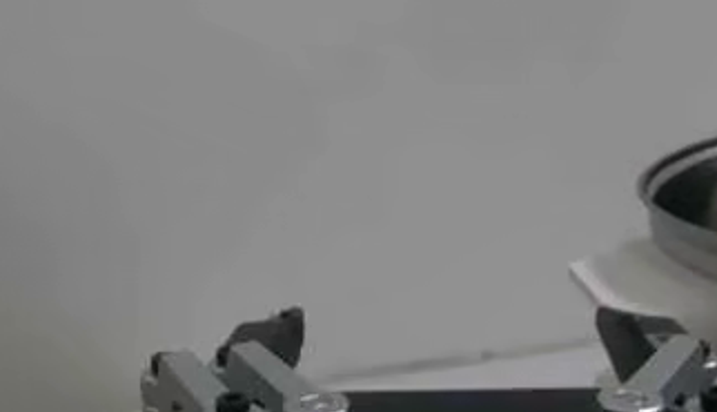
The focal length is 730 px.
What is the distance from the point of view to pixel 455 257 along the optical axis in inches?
26.85

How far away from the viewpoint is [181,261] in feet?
2.296

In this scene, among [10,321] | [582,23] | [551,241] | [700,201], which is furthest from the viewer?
[10,321]

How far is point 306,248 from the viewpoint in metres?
0.689

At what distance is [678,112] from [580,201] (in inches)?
4.67

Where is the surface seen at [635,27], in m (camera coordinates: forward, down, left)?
(0.617, -0.156, -0.244)

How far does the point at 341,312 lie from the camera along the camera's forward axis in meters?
0.703

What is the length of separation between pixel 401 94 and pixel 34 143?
33.5cm

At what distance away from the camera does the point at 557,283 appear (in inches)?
26.84

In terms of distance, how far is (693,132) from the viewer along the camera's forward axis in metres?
0.637

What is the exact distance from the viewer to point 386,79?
2.110ft

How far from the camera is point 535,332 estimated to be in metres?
0.695

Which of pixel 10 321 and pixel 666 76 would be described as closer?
pixel 666 76

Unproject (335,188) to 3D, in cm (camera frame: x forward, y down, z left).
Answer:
(67.2, -1.7, 2.0)

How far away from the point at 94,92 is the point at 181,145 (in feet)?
0.292

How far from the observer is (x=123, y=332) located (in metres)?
0.722

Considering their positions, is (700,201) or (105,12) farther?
(105,12)

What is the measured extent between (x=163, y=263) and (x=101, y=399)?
0.507ft

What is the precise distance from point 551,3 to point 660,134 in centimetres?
15.6

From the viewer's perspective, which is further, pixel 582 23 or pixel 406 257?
pixel 406 257

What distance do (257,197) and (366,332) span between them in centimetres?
16.5

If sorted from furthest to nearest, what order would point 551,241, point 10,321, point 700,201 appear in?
point 10,321, point 551,241, point 700,201

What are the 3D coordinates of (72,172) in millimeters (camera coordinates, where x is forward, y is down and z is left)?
(684, -32, 258)
